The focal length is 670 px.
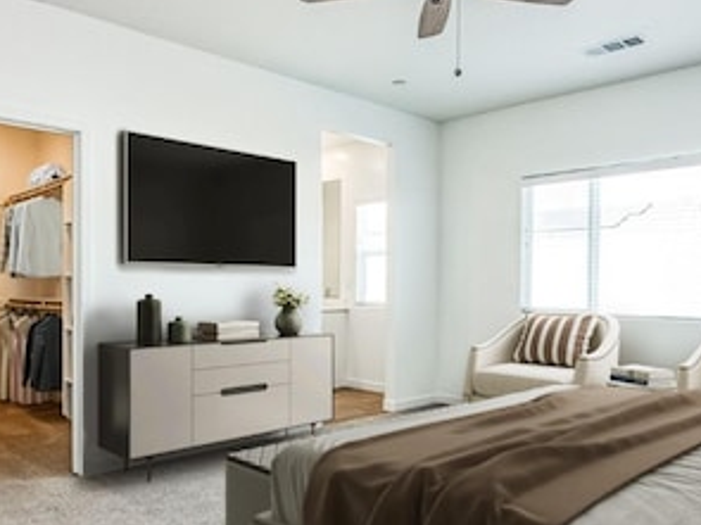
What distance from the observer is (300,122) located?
5.15m

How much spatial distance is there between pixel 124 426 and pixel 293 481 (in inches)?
78.7

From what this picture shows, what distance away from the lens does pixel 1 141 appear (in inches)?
249

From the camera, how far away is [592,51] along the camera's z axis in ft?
14.7

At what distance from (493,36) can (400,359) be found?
2.86m

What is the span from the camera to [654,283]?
5054 millimetres

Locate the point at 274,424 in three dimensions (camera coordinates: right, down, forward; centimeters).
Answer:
(-51, 108, 441)

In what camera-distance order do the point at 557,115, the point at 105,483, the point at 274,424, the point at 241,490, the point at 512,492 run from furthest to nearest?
the point at 557,115, the point at 274,424, the point at 105,483, the point at 241,490, the point at 512,492

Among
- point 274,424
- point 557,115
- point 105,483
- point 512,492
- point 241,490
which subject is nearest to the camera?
point 512,492

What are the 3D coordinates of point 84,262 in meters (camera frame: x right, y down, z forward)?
(-1.57, 0.01, 3.90)

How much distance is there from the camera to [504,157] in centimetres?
589

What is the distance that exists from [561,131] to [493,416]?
145 inches

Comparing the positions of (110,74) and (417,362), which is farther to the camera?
(417,362)

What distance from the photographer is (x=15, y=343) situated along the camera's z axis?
571 cm

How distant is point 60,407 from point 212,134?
2866 mm

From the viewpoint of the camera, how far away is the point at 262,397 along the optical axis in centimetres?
434

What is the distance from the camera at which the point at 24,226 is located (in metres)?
5.47

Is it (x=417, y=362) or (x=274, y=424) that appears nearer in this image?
(x=274, y=424)

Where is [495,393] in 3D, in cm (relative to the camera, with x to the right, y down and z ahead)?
(105, 96, 486)

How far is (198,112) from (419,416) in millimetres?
2822

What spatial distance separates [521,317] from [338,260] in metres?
2.38

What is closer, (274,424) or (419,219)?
(274,424)

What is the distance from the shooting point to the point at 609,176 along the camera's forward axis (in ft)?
17.3
